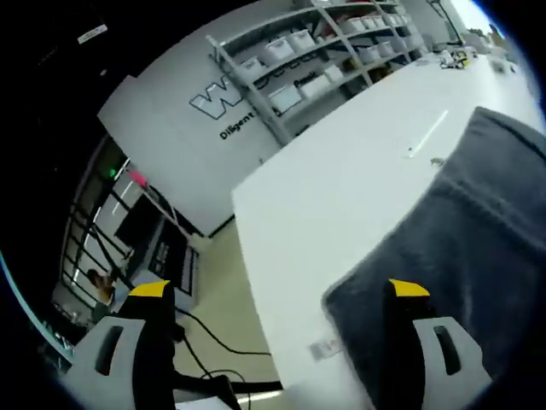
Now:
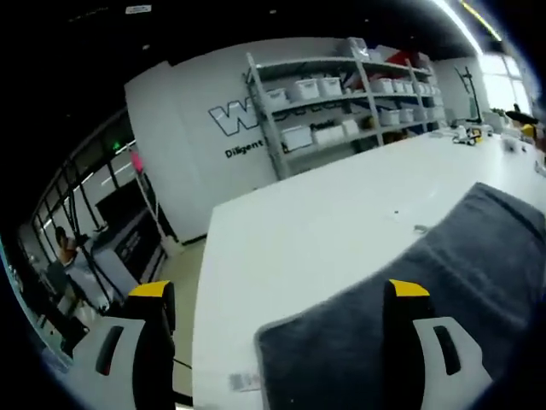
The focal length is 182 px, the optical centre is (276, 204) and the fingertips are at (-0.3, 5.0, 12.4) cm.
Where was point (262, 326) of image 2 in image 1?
[325, 291]
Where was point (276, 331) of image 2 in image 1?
[339, 292]
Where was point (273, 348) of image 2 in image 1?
[340, 308]
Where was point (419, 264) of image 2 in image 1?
[444, 197]
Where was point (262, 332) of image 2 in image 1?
[327, 297]
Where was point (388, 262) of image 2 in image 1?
[418, 198]
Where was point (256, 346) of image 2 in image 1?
[325, 311]
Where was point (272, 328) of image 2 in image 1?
[334, 290]
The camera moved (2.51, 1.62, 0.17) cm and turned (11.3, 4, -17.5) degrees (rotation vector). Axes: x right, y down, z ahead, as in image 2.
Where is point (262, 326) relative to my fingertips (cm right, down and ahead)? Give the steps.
In image 1: (325, 291)
Lens distortion: too large to triangulate
Depth by eye ≈ 21.3 cm
Right of the camera ≈ -1.9 cm
Down from the camera ≈ 17.1 cm
Offset = (right, down, depth) − fingertips = (-1.9, 17.1, 21.3) − (-0.3, 5.0, 12.4) = (-1.6, 12.1, 8.9) cm
Between the fingers? no
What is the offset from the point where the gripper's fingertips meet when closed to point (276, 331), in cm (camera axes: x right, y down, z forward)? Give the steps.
In image 1: (339, 292)
Lens distortion: too large to triangulate
Depth by eye ≈ 20.1 cm
Right of the camera ≈ 0.1 cm
Down from the camera ≈ 17.1 cm
Offset = (right, down, depth) − fingertips = (0.1, 17.1, 20.1) − (-0.3, 5.0, 12.4) = (0.4, 12.1, 7.7) cm
Between the fingers? no
